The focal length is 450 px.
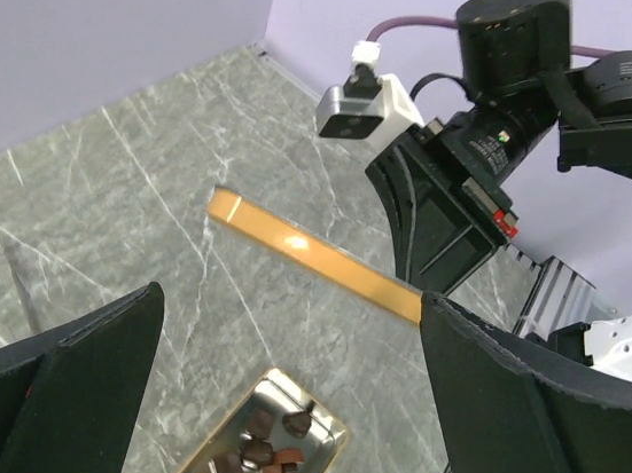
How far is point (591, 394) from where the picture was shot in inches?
2.71

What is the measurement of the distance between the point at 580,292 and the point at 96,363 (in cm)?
87.1

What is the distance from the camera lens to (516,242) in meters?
0.858

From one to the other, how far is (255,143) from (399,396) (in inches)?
17.79

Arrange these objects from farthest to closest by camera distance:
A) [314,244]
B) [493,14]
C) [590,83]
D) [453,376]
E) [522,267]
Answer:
[522,267]
[590,83]
[493,14]
[314,244]
[453,376]

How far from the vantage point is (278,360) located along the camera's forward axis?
0.556 m

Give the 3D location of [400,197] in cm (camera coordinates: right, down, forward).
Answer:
(5.8, -2.6, 30.8)

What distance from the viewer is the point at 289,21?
87.3 centimetres

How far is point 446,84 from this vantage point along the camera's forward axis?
758 mm

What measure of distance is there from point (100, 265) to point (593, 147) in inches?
20.74

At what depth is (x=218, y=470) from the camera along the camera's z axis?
449 millimetres

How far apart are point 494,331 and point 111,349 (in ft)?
0.306

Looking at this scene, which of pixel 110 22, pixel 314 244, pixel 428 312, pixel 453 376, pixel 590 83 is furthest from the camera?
pixel 110 22

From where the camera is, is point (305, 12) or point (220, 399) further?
point (305, 12)

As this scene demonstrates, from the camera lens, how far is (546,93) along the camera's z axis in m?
0.315

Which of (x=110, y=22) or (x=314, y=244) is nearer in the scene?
(x=314, y=244)

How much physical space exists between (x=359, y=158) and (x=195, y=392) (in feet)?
1.606

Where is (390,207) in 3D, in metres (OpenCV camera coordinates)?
(0.054, -0.021, 0.325)

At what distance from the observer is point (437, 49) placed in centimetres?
73.6

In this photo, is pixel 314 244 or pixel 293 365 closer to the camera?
pixel 314 244

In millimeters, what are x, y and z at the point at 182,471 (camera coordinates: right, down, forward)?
(-138, 244, 456)

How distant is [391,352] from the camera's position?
61.2 centimetres

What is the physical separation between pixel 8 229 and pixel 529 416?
62.2 centimetres
